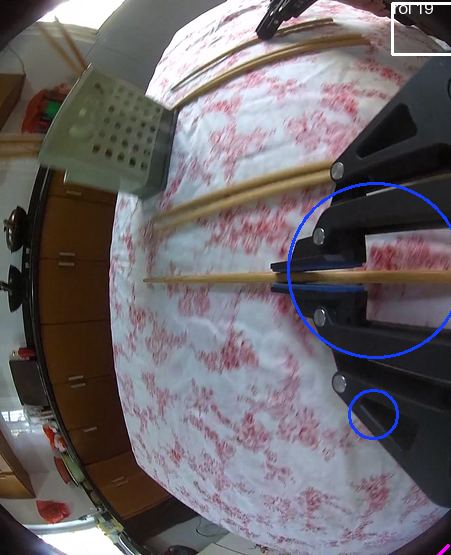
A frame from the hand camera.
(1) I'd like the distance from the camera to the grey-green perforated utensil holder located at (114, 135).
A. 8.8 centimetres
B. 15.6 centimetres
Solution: B. 15.6 centimetres
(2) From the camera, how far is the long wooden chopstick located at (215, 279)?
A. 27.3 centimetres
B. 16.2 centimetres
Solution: B. 16.2 centimetres
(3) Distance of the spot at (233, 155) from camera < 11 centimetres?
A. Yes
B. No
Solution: B. No
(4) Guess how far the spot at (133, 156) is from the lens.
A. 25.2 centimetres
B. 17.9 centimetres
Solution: B. 17.9 centimetres
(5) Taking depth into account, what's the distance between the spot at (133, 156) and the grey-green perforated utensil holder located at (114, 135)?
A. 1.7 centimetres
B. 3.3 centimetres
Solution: B. 3.3 centimetres
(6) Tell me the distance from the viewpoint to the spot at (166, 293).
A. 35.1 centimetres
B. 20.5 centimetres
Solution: B. 20.5 centimetres
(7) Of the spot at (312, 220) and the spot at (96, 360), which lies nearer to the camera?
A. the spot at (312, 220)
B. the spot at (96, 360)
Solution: A. the spot at (312, 220)
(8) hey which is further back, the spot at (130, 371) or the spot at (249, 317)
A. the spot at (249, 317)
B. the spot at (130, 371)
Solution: B. the spot at (130, 371)
